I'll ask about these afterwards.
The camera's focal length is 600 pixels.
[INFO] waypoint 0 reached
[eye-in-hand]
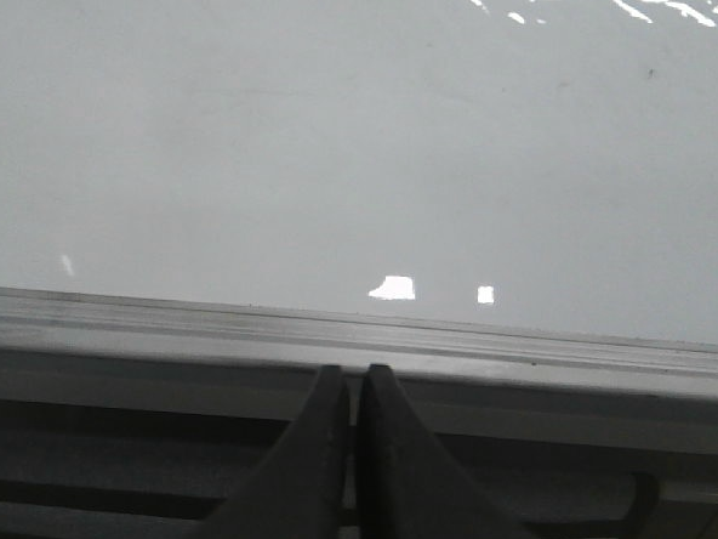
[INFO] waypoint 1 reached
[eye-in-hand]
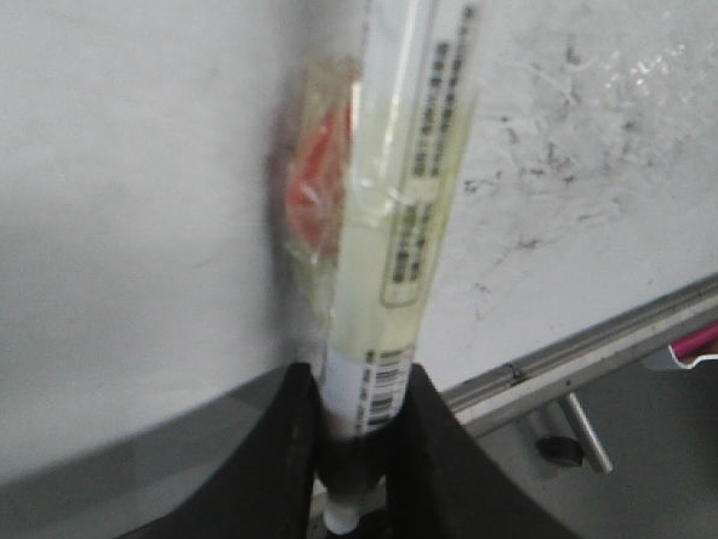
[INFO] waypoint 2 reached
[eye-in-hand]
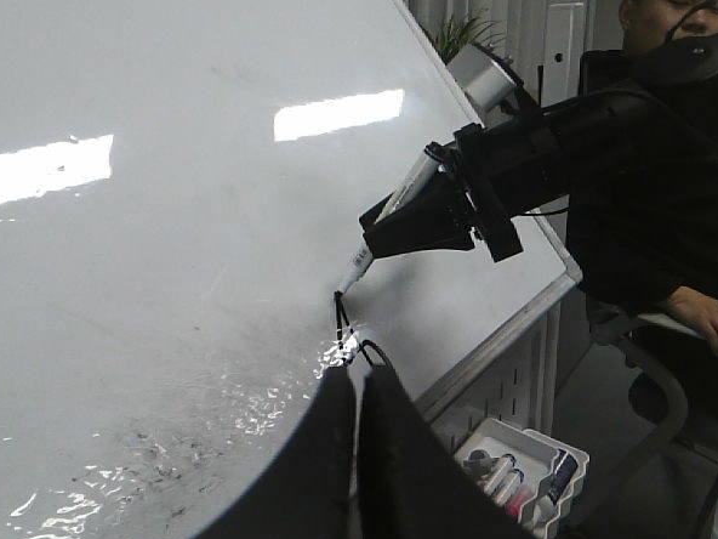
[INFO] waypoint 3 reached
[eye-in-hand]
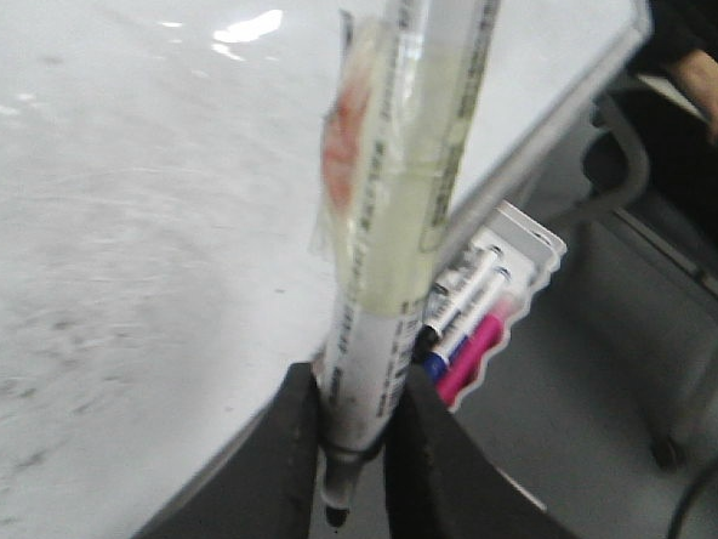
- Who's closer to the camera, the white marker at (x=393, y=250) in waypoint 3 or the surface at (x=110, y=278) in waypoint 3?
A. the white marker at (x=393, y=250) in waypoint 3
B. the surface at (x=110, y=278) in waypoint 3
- A. the white marker at (x=393, y=250) in waypoint 3
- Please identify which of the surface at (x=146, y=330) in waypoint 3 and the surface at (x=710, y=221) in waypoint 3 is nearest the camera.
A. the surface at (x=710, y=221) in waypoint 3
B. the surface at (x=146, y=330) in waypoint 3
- B. the surface at (x=146, y=330) in waypoint 3
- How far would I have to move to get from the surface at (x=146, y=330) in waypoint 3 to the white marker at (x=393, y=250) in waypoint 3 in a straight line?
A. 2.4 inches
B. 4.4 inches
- B. 4.4 inches
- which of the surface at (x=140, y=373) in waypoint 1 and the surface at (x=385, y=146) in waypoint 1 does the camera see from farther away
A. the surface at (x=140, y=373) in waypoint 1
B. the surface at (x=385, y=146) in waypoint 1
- A. the surface at (x=140, y=373) in waypoint 1
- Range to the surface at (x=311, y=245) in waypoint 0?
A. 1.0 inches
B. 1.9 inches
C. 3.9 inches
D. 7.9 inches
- D. 7.9 inches
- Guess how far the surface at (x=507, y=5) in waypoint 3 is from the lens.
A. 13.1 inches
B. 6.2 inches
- A. 13.1 inches
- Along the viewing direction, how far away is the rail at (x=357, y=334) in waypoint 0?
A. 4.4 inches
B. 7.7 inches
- B. 7.7 inches
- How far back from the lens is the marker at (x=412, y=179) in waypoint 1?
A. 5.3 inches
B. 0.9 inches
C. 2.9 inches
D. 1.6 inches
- C. 2.9 inches
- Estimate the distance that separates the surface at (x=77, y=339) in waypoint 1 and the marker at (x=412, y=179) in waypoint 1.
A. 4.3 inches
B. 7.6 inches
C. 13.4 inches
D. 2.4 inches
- D. 2.4 inches
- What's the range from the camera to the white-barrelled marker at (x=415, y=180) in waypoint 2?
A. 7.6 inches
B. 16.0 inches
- B. 16.0 inches
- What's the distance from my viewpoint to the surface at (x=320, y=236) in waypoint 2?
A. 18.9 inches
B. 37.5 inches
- A. 18.9 inches
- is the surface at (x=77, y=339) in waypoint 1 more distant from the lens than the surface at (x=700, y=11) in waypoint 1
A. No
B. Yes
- A. No
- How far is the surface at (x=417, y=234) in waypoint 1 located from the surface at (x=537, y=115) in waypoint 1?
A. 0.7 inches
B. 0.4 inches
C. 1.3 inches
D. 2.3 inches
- D. 2.3 inches
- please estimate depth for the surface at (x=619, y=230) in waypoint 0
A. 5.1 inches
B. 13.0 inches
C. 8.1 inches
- C. 8.1 inches
